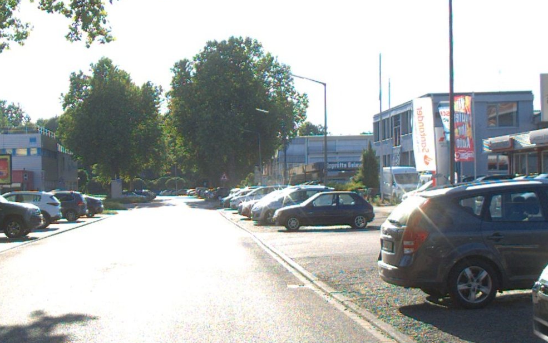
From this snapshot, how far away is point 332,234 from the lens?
30101 millimetres

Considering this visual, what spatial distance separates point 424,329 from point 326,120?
53301mm

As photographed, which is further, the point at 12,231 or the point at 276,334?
the point at 12,231

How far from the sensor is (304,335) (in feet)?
33.5

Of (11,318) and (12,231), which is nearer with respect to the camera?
(11,318)

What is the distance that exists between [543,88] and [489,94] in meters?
35.0

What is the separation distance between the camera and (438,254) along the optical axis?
11548mm

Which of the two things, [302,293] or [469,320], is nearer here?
[469,320]

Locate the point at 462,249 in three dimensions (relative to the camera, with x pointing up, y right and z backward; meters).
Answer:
(-0.93, 2.37, -11.57)

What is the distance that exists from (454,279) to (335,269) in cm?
692

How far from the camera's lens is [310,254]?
73.1 ft

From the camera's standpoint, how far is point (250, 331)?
34.1 ft

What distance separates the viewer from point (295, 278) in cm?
1745

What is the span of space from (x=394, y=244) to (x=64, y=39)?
15158 mm

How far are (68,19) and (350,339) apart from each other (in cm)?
1774

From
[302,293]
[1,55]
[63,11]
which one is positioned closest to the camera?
[302,293]

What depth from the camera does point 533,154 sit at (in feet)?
159

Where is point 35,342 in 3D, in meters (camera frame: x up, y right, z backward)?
(-1.72, -2.51, -9.29)

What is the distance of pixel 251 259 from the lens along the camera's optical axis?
21.7m

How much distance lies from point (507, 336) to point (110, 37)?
18508 millimetres

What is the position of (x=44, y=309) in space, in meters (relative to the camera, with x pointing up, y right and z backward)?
(-1.84, -3.20, -12.29)

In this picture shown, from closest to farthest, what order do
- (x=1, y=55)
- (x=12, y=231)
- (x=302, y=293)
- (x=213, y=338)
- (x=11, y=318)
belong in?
1. (x=213, y=338)
2. (x=11, y=318)
3. (x=302, y=293)
4. (x=1, y=55)
5. (x=12, y=231)

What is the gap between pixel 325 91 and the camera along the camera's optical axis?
208 feet
